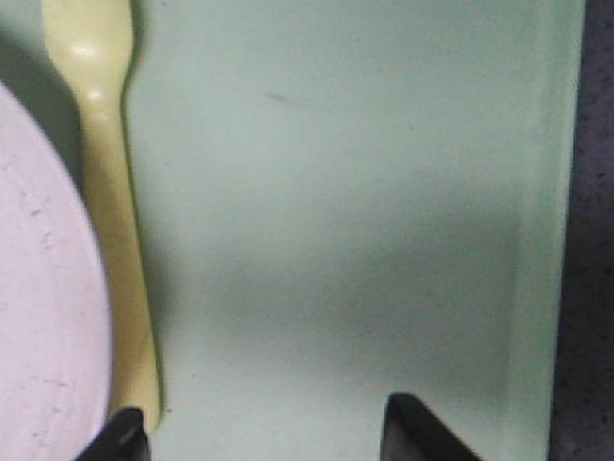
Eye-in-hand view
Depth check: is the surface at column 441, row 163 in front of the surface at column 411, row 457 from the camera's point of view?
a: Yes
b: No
b

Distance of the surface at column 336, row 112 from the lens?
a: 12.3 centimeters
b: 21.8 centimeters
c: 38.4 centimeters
b

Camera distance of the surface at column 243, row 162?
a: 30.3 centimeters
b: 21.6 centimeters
b

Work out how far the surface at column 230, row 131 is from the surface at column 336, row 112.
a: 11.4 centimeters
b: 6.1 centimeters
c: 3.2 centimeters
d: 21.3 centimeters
c

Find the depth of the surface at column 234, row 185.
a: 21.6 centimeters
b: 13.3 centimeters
a

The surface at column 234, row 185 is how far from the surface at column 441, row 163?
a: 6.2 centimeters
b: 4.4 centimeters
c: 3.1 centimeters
a

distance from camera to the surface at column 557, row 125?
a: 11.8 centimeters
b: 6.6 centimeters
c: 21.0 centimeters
c

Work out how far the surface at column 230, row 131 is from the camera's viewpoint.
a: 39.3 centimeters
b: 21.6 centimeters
b

